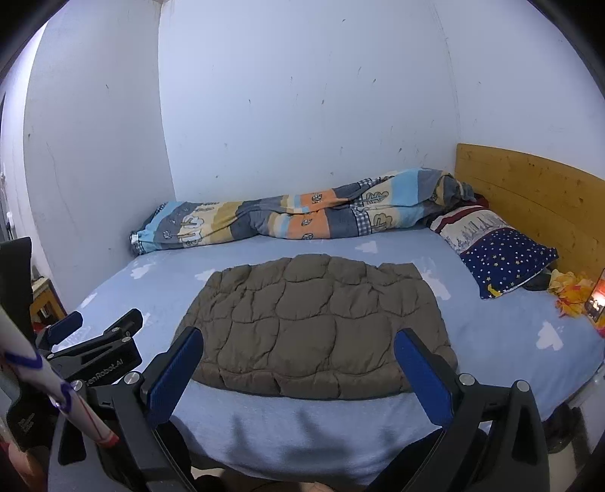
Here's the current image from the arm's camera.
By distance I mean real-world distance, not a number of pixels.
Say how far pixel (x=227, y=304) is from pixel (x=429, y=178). 35.7 inches
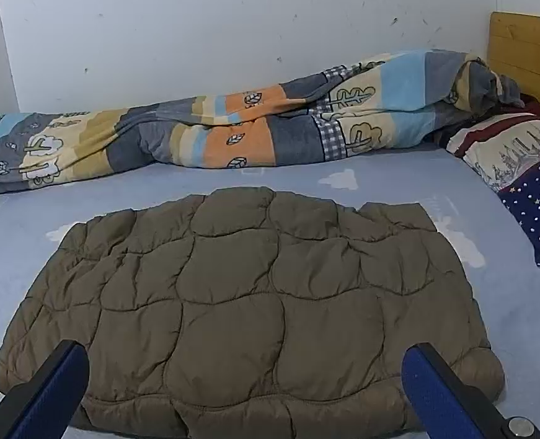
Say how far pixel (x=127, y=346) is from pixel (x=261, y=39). 46.7 inches
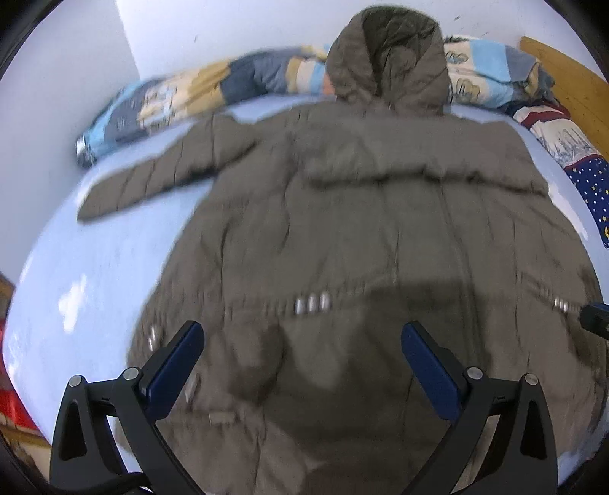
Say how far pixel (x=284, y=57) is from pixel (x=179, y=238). 21.8 inches
